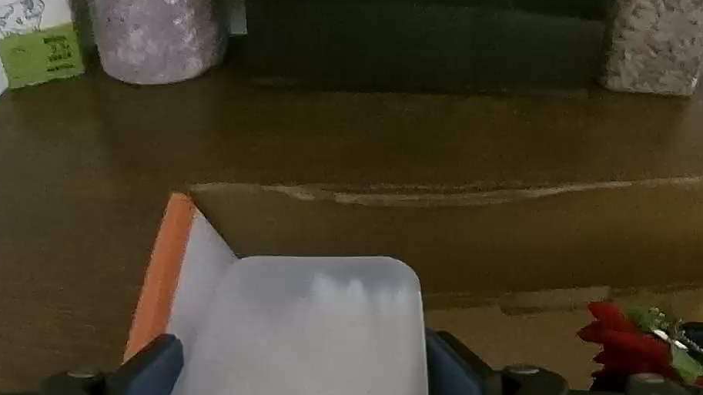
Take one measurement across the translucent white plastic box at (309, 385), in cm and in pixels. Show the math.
Physical size ~ 5.6 cm
Edge pixels: (174, 385), (427, 386)
Size in pixels = sqrt((427 - 174)**2 + (386 - 385)**2) = 253 px
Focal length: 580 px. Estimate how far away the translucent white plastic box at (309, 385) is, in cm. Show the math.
Distance = focal length * physical size / size in pixels = 580 * 5.6 / 253 = 12.8 cm
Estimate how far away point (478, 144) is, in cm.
36.0
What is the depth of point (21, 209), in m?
0.329
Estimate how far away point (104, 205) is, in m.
0.329
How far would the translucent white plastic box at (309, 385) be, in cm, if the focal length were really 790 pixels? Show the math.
Distance = focal length * physical size / size in pixels = 790 * 5.6 / 253 = 17.5 cm
